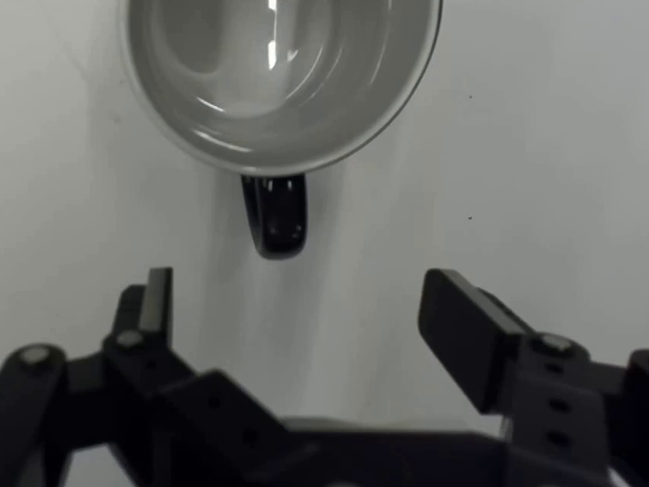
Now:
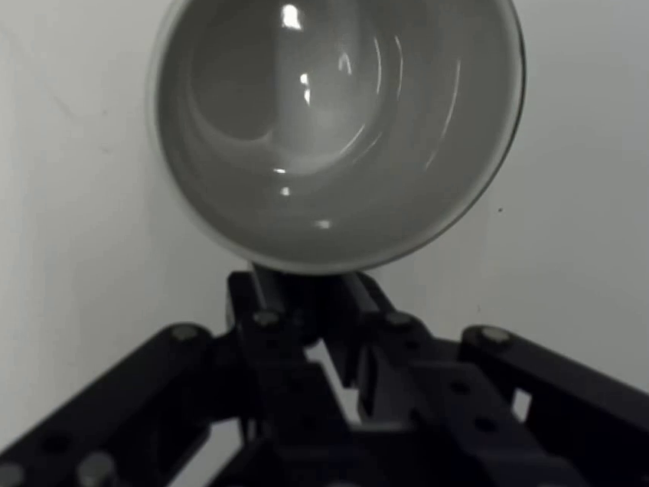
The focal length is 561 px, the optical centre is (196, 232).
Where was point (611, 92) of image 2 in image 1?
[573, 126]
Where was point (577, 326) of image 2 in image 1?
hidden
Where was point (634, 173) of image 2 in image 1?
[580, 199]
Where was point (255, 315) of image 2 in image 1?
on the gripper
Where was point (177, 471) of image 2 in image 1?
on the gripper
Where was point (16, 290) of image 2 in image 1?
[3, 251]
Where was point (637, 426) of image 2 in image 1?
on the gripper
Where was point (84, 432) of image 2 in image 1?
on the gripper
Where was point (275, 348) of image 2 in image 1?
on the gripper
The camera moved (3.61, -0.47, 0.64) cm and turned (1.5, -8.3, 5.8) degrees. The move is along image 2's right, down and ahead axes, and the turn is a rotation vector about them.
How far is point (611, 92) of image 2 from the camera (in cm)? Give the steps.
Match in image 1: (573, 126)
Lens distortion: small
With the camera's turn undone = (573, 126) rotated by (-1.5, 8.3, -5.8) degrees = (688, 83)
Parallax in x = 688 - 611 = 77 px
Pixels from centre = 688 - 196 = 492 px
Depth = (focal length × move right - pixels from centre × move ahead) / parallax = (561 × 3.61 - 492 × 0.64) / 77 = (2025.21 - 314.88) / 77 = 1710.33 / 77 = 22.2 cm
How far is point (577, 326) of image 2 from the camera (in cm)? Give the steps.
Match in image 1: hidden, so can't triangulate
Estimated depth ≈ 25.2 cm
